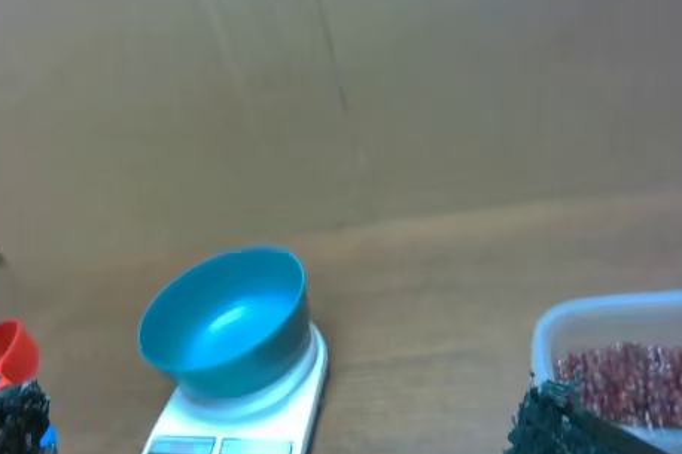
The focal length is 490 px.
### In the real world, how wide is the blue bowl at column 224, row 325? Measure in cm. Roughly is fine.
16 cm

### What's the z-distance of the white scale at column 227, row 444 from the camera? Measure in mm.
414 mm

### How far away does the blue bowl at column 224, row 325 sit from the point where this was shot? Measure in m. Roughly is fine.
0.52 m

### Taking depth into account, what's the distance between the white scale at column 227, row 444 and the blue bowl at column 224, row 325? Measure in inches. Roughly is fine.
5 in

